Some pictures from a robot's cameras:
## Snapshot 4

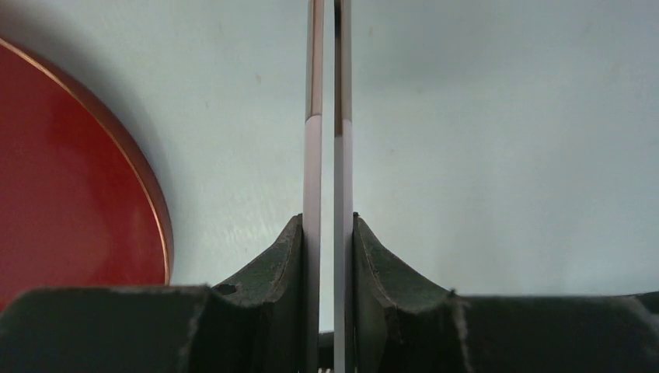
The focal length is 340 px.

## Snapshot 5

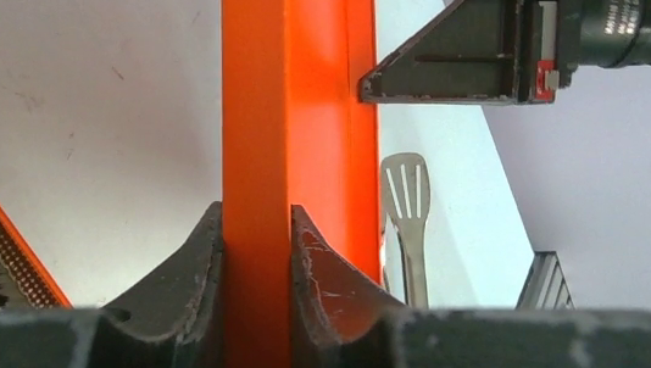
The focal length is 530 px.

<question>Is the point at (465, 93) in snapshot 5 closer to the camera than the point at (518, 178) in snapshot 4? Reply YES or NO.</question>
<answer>NO.</answer>
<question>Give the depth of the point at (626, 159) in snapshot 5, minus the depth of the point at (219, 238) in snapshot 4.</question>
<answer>41.6 cm.</answer>
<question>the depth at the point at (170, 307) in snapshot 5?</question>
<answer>Approximately 7.5 cm.</answer>
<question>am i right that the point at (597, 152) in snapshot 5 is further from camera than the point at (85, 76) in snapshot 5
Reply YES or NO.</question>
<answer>YES.</answer>
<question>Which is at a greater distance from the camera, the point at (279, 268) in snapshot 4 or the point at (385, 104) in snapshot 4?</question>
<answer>The point at (385, 104) in snapshot 4.</answer>
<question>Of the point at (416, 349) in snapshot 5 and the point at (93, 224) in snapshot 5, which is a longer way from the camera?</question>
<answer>The point at (93, 224) in snapshot 5.</answer>
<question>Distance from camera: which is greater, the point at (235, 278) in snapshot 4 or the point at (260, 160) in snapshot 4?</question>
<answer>The point at (260, 160) in snapshot 4.</answer>
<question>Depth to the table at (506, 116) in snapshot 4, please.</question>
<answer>Approximately 21.4 cm.</answer>
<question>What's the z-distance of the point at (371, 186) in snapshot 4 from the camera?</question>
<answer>Approximately 23.5 cm.</answer>
